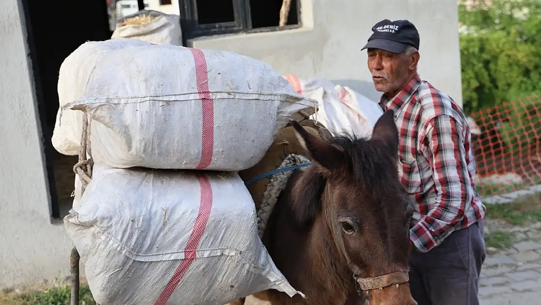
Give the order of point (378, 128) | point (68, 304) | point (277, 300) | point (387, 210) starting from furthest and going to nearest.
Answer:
1. point (68, 304)
2. point (277, 300)
3. point (378, 128)
4. point (387, 210)

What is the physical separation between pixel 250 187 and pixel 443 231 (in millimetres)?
985

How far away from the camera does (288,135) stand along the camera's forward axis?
2.79m

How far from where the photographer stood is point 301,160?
2641 mm

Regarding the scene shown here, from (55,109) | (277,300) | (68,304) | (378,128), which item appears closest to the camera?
(378,128)

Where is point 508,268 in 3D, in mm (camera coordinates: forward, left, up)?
(4701, -2304, -1125)

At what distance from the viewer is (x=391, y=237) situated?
1.82 metres

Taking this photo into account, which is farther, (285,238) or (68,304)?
(68,304)

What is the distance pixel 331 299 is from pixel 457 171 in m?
0.83

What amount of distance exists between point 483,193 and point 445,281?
179 inches

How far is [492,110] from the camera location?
27.2 feet

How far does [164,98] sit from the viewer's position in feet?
6.38

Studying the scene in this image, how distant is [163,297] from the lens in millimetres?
1946

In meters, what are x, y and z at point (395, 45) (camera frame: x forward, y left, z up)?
(2.26, -0.58, 0.50)

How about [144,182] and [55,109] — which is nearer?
[144,182]

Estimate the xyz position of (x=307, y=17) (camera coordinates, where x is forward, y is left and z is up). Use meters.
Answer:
(4.94, -0.38, 1.37)

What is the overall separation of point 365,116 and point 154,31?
202 centimetres

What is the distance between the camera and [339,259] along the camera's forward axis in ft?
7.06

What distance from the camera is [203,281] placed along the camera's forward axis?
6.42 feet

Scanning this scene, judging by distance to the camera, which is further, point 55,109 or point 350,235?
point 55,109

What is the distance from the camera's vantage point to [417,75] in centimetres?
237

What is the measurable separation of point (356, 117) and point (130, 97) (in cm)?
245

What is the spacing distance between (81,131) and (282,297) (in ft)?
5.04
